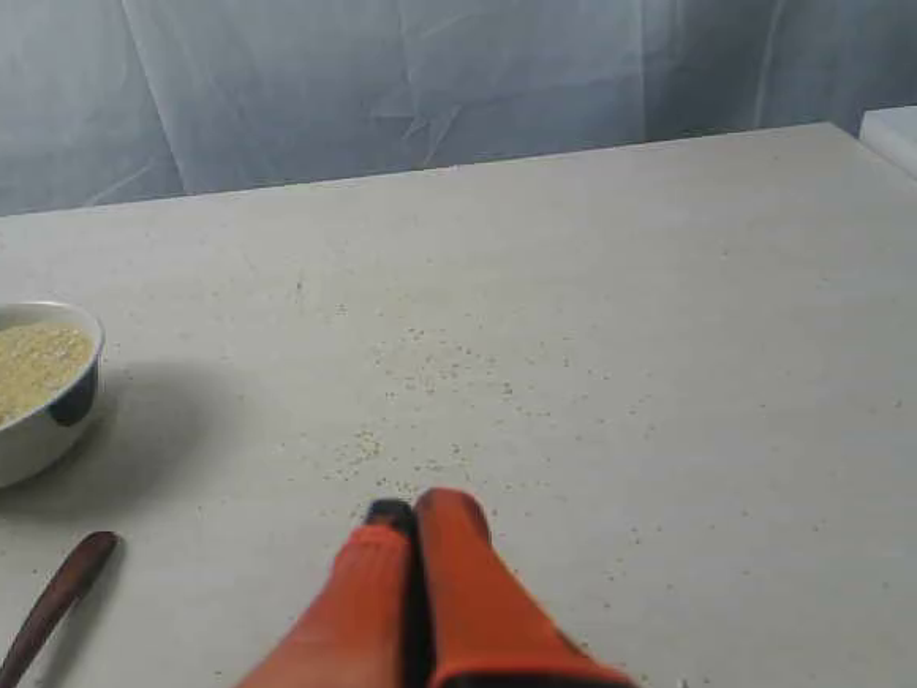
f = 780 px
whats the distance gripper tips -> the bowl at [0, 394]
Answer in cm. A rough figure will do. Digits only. 34
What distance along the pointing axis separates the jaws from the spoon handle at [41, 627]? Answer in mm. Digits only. 156
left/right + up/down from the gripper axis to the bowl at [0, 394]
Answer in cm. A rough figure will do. left: 20 / down: 8
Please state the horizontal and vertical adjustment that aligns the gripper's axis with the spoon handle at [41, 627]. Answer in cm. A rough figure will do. left: 15 / down: 14
